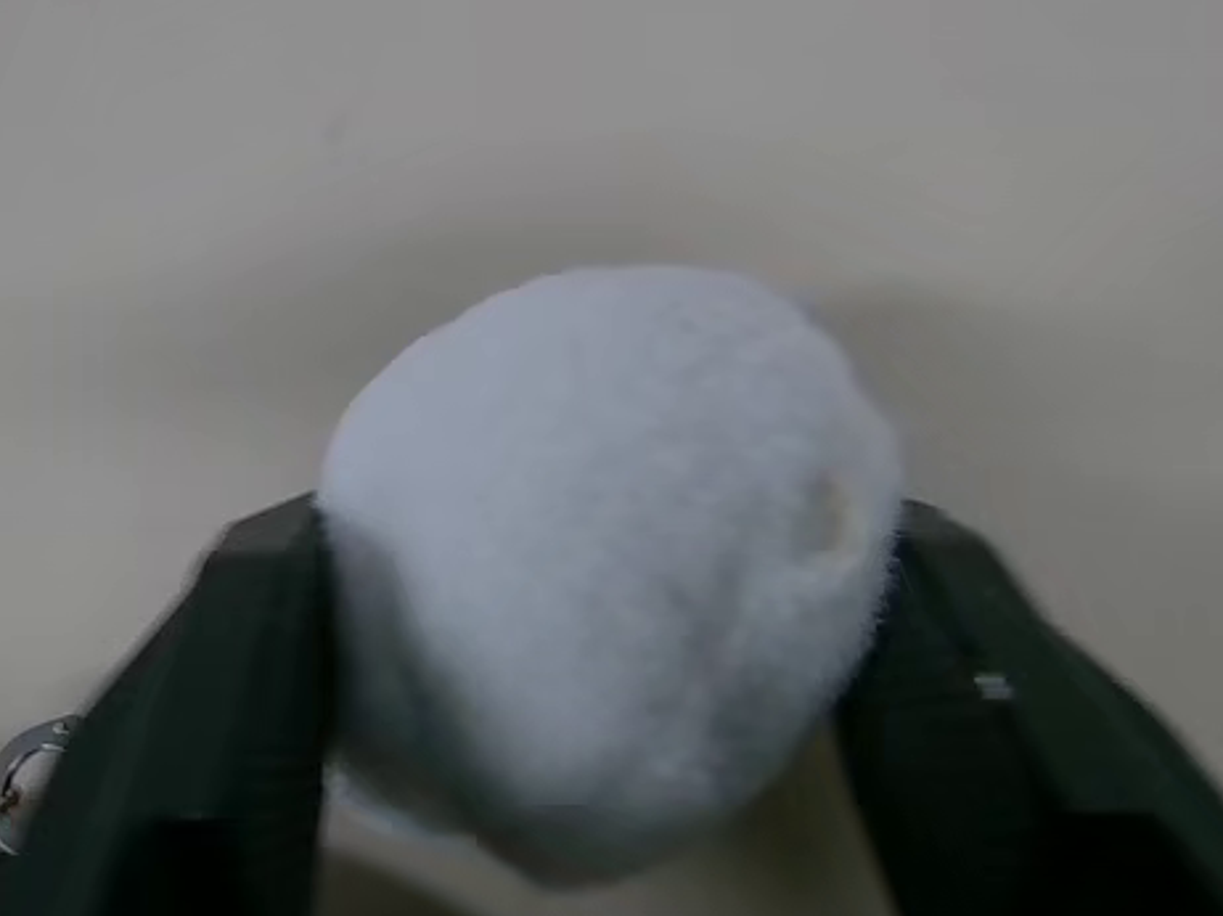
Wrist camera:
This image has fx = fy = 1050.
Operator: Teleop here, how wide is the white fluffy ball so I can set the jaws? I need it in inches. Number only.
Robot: 1.6
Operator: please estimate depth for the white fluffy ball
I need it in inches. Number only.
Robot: 2.8
